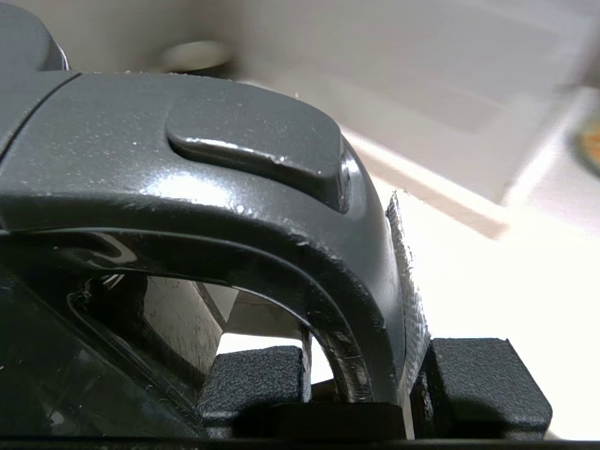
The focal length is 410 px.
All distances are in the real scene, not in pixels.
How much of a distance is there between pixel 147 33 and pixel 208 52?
96mm

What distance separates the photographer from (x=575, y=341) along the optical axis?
43.5 cm

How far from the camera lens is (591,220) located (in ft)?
1.817

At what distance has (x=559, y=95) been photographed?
59.8 cm

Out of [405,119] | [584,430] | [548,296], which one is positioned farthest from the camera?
[405,119]

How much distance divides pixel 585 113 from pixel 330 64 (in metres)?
0.429

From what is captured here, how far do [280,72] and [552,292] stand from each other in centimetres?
55.9

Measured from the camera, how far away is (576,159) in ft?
2.052

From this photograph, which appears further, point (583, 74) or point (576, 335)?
point (583, 74)

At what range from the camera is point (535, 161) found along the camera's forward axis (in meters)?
0.630

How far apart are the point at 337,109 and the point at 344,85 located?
64mm

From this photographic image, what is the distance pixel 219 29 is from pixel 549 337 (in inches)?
24.36

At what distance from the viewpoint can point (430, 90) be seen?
28.21 inches

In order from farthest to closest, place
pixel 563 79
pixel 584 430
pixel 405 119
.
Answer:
1. pixel 405 119
2. pixel 563 79
3. pixel 584 430

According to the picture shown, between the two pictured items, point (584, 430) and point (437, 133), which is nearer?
point (584, 430)

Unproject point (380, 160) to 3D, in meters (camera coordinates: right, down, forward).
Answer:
(0.115, -0.092, 0.580)

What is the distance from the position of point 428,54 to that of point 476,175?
0.736ft

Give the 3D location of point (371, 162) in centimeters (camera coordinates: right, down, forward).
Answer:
(10.3, -8.9, 58.1)

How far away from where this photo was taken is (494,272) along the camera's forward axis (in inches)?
19.48

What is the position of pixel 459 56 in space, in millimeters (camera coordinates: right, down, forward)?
(261, -275, 658)

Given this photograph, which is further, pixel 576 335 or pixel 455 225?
pixel 455 225

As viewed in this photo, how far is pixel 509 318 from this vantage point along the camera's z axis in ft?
1.489

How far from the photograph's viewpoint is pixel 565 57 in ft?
1.881
